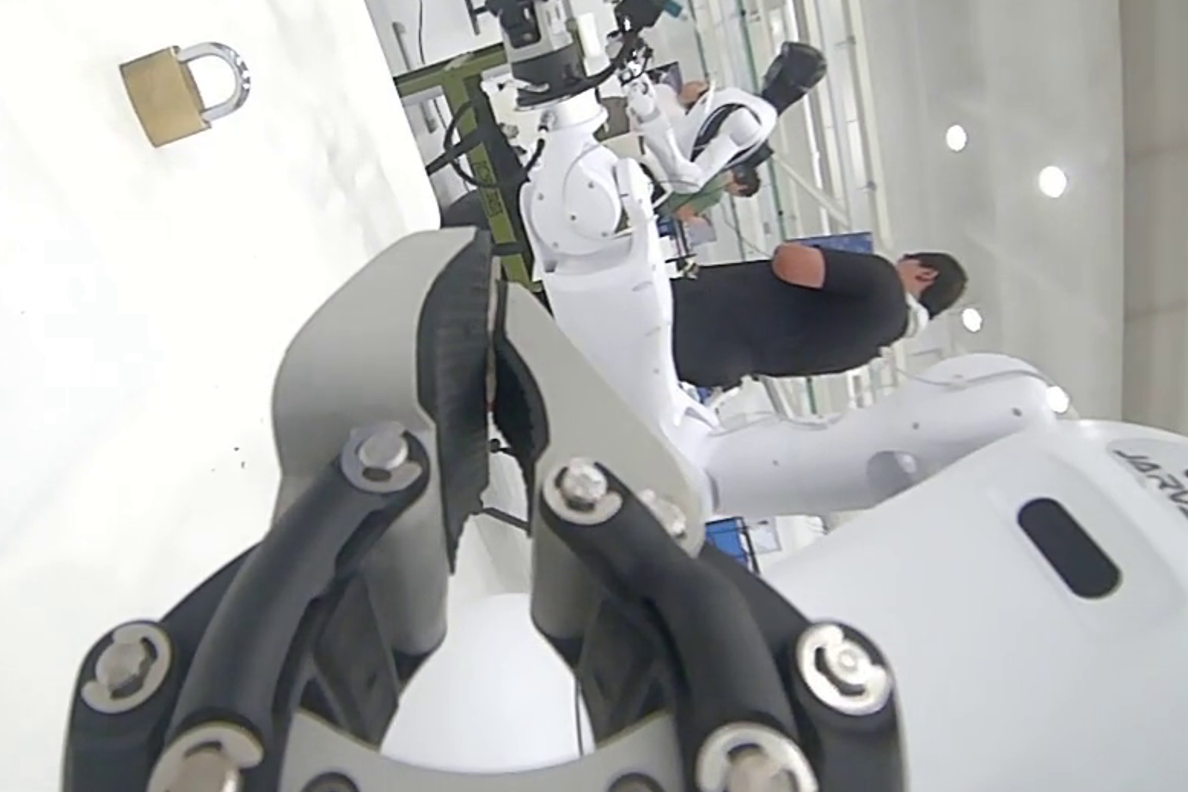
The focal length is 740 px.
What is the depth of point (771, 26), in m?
5.419
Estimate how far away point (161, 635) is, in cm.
7.5
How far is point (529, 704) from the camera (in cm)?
40.0
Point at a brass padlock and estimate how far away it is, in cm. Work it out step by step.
Location: (161, 84)
Opposite edges: (175, 48), (204, 130)
Size in the image = √((204 − 175)² + (130 − 48)²) = 87 px
Physical size ≈ 4.3 cm
Depth = focal length × physical size ÷ size in the image = 740 × 4.3 ÷ 87 = 36.6 cm
